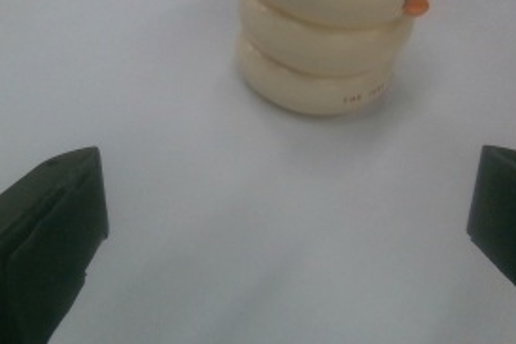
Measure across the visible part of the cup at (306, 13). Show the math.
Actual span ≈ 9.3 cm
Edges: (240, 13), (420, 13)
Span in pixels = 420 - 240 = 180 px
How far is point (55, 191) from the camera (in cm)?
7.3
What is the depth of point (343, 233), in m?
0.206
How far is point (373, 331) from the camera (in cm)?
17.7
